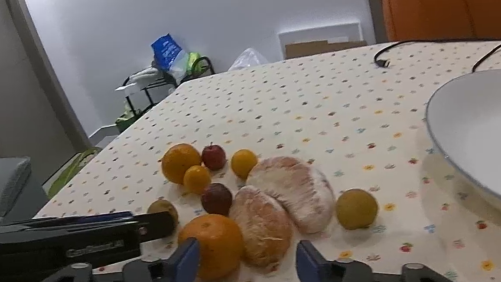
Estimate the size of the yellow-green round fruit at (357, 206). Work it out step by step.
Physical size: about 2.6 cm
Edge pixels: (357, 188), (357, 229)
Size in the image = 229 - 188 = 41 px
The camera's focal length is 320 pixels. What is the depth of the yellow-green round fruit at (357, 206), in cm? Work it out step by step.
Depth = focal length * physical size / size in the image = 320 * 2.6 / 41 = 20.3 cm
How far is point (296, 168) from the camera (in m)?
0.243
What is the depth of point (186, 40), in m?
1.915
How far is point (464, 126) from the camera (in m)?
0.222
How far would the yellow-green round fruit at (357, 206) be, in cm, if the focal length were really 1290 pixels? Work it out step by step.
Depth = focal length * physical size / size in the image = 1290 * 2.6 / 41 = 81.8 cm
